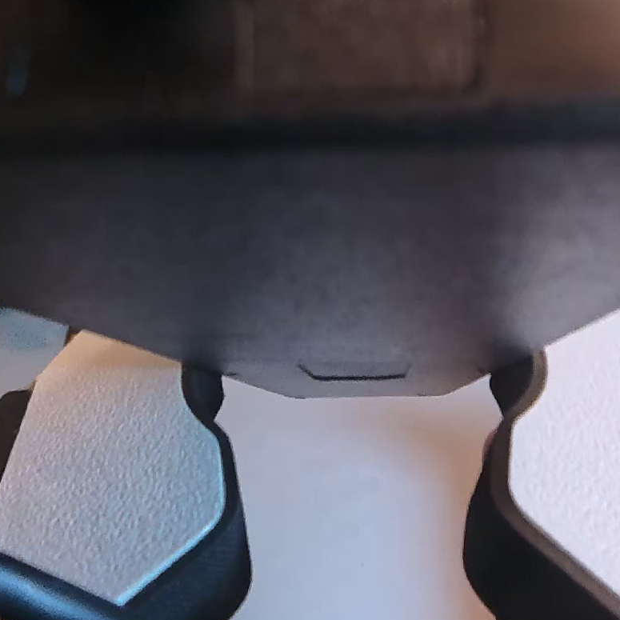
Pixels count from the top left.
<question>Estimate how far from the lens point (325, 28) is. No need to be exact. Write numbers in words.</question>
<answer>four centimetres</answer>
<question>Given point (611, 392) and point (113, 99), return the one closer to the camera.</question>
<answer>point (113, 99)</answer>
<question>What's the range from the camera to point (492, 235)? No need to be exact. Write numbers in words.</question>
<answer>five centimetres</answer>
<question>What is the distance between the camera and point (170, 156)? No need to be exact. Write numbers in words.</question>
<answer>four centimetres</answer>
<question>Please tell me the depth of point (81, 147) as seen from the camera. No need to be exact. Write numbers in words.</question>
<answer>four centimetres</answer>
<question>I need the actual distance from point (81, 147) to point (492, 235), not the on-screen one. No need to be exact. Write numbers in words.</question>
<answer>three centimetres</answer>
